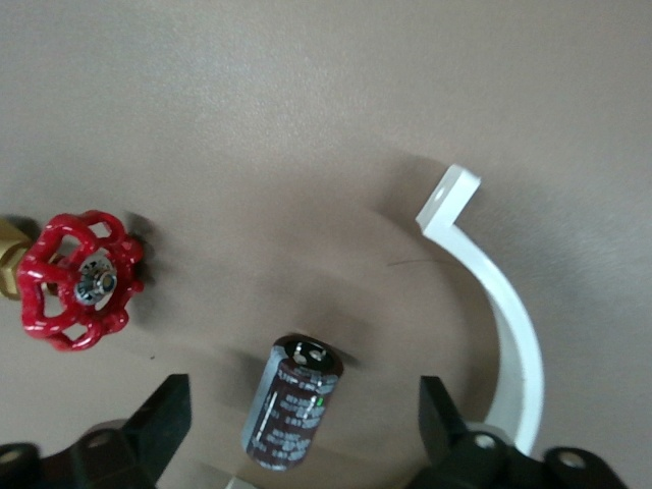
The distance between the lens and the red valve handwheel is 12.8 cm.
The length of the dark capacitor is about 5.5 cm.
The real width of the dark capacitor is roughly 2.9 cm.
